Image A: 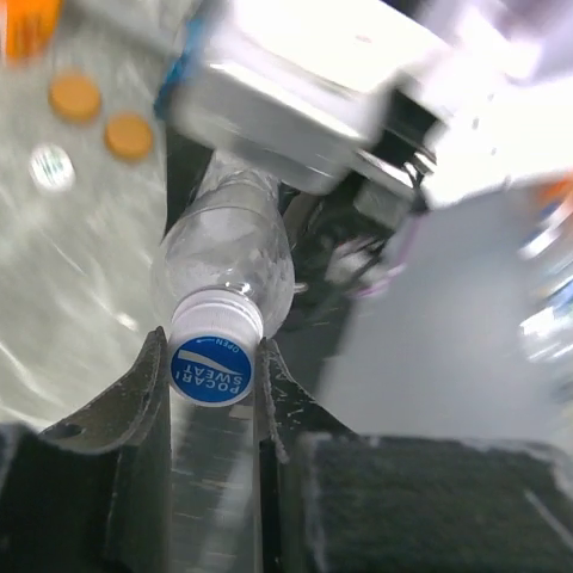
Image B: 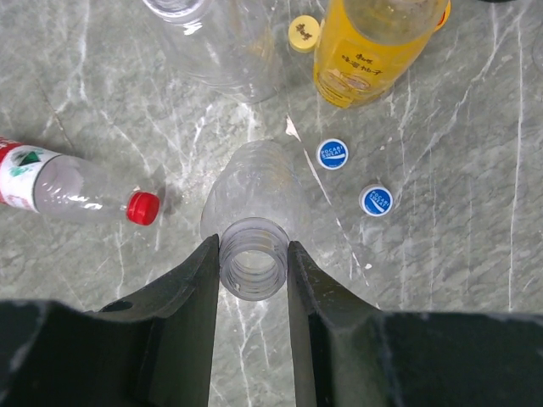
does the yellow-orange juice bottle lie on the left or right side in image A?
left
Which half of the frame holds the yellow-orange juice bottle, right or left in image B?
right
